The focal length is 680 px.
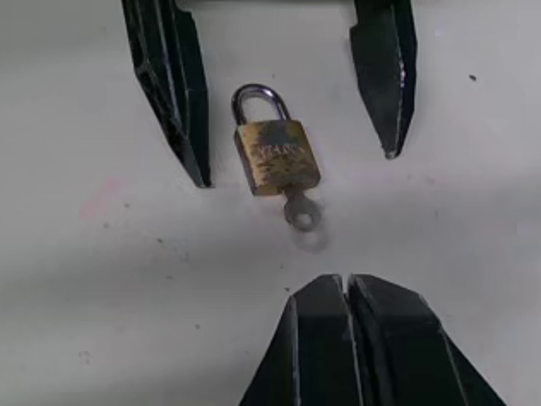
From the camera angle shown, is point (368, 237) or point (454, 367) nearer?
point (454, 367)

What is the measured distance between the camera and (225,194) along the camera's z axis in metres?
0.210

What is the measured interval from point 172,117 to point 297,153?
4.3 cm

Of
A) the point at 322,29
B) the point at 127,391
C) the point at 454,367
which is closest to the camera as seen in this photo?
the point at 454,367

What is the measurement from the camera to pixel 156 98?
0.201m

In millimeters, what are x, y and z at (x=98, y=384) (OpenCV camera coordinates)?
(-44, 47, 172)

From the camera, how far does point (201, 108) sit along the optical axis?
7.95 inches

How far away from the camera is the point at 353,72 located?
0.814 feet

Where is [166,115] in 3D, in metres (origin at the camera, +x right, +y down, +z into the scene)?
(-0.030, -0.025, 0.200)

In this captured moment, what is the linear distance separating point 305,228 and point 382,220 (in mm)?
27

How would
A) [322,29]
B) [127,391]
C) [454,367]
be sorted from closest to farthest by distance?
1. [454,367]
2. [127,391]
3. [322,29]

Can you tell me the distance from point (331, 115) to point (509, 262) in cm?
7.9

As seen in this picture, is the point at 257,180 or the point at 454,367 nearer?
the point at 454,367

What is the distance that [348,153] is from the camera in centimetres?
23.0

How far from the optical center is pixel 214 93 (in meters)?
0.227

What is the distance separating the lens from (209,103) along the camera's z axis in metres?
0.224

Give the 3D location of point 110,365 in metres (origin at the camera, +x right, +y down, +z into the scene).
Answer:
(-0.042, 0.043, 0.176)

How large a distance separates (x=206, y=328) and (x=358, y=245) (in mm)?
57

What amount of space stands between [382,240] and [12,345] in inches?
4.50

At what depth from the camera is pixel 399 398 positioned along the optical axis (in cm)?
6.6

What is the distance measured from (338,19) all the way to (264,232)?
96 millimetres

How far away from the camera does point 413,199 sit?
8.99 inches
